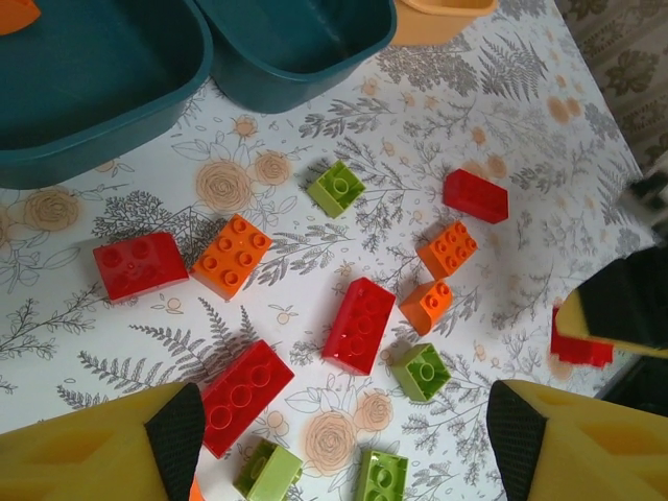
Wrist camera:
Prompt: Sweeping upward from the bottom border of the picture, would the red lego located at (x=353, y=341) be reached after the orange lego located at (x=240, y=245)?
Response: No.

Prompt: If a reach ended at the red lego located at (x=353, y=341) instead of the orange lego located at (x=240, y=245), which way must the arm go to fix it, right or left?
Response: Left.

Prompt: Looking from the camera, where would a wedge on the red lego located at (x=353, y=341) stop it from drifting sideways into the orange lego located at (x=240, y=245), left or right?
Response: Left.

